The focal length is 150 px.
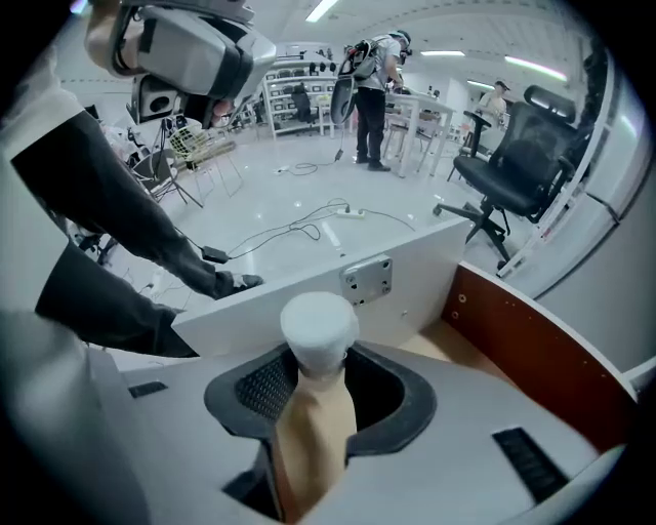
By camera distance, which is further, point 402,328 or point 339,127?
point 339,127

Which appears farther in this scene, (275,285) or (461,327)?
(461,327)

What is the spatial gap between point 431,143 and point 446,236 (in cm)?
200.4

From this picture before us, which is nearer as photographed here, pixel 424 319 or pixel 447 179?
pixel 424 319

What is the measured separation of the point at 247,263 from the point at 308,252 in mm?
350

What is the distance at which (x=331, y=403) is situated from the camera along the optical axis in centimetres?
13.7

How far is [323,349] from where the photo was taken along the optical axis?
7.5cm

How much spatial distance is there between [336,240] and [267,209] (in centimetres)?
62.1

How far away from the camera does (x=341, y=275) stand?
106 mm

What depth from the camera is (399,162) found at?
5.524 ft

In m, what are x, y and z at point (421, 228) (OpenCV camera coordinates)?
(0.650, -0.236, 0.936)

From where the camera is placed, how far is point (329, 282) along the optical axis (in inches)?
4.27

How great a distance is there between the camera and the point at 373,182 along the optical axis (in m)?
1.328

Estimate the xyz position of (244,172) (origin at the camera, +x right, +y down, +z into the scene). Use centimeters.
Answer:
(-99.3, -111.0, 162.2)

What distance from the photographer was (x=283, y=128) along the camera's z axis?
2653 mm

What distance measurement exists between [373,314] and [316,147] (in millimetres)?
2735

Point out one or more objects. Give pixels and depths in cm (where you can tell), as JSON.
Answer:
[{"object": "open drawer", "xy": [405, 272], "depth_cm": 13.2}, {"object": "white cap", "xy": [320, 331], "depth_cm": 7.7}, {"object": "small bottle", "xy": [310, 442]}]

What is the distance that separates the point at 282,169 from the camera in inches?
62.00
